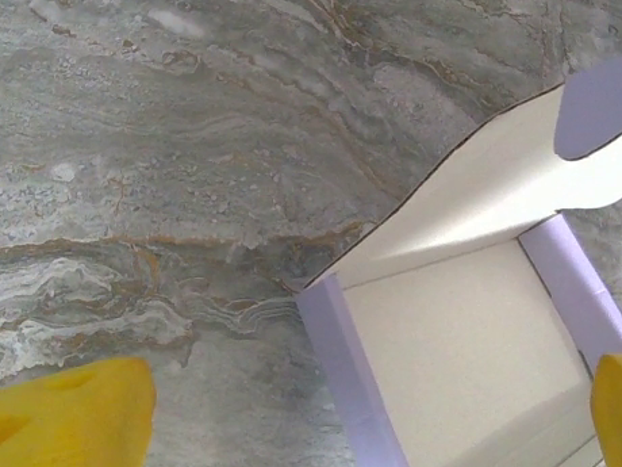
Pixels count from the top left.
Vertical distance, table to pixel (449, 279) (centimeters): 1.9
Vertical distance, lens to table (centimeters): 29.5
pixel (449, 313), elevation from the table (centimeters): 2.3
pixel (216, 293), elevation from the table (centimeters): 0.0
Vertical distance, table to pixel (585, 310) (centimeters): 3.5
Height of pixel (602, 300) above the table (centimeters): 4.8
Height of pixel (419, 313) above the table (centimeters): 2.4
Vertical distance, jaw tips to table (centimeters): 20.7
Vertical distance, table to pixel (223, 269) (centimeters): 0.0
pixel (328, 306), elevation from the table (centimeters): 4.7
